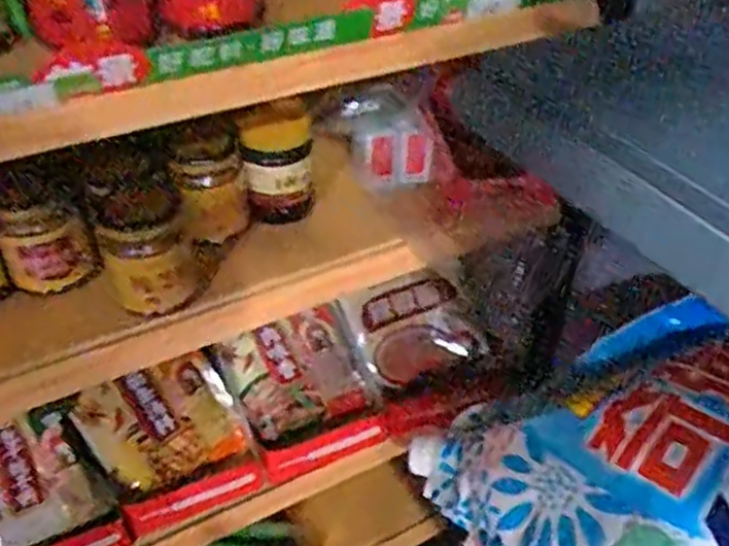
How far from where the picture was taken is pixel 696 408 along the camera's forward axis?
1.888ft

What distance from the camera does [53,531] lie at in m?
0.826

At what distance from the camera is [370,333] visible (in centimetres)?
96.3

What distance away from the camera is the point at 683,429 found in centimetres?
55.8

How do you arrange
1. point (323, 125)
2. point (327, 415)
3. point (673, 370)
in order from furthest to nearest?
point (327, 415) → point (323, 125) → point (673, 370)

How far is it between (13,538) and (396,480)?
1.618ft

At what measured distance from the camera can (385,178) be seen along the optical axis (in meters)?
0.831

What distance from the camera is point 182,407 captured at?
35.20 inches

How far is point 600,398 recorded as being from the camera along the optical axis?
0.631m

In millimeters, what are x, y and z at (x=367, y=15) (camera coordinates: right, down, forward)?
(2, -206, 602)

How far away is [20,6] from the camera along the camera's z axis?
546 millimetres

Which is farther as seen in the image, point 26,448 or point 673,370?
point 26,448

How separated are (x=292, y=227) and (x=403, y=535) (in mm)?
552

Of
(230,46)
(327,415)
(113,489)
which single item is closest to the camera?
(230,46)

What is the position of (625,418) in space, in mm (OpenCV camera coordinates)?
(209, 117, 594)

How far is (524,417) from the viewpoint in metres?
0.652

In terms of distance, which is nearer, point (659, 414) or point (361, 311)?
point (659, 414)

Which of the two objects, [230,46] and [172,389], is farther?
[172,389]

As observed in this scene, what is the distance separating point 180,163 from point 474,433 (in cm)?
34.5

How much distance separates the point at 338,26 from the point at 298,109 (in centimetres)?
14.0

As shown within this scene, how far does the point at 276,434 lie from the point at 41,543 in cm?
27.1

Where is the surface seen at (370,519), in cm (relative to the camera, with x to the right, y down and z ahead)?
(0.8, 35.3, 107.4)

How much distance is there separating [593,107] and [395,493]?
636 millimetres
